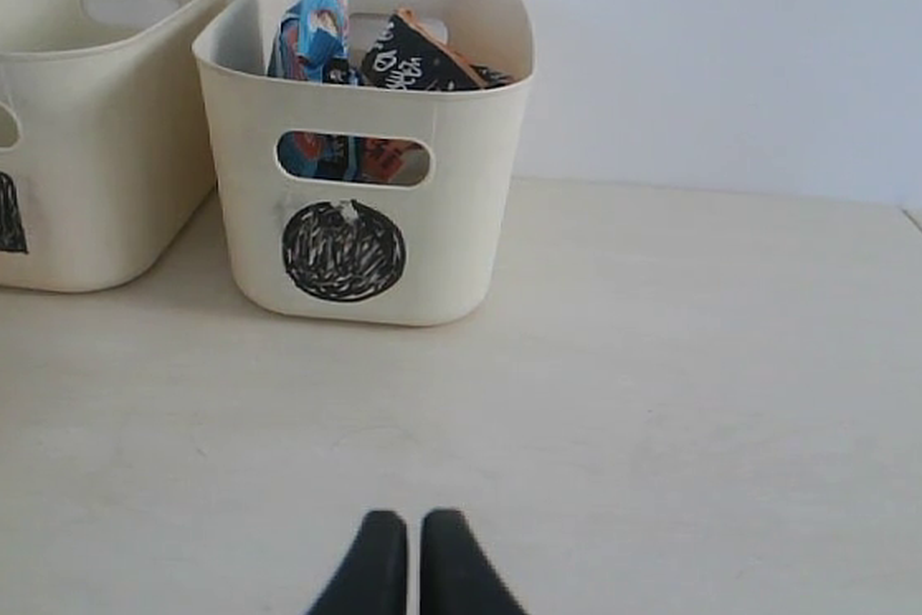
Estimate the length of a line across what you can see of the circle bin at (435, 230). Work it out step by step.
Actual size: about 15.6 cm
Opposite edges: (215, 156), (514, 156)
Size in pixels = 514 - 215 = 299 px
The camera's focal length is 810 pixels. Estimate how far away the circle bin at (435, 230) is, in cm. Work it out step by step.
Distance = focal length * actual size / size in pixels = 810 * 15.6 / 299 = 42.3 cm
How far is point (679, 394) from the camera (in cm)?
44.1
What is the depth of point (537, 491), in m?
0.376
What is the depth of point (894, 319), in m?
0.515
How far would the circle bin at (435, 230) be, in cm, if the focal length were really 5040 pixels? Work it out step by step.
Distance = focal length * actual size / size in pixels = 5040 * 15.6 / 299 = 263.0 cm
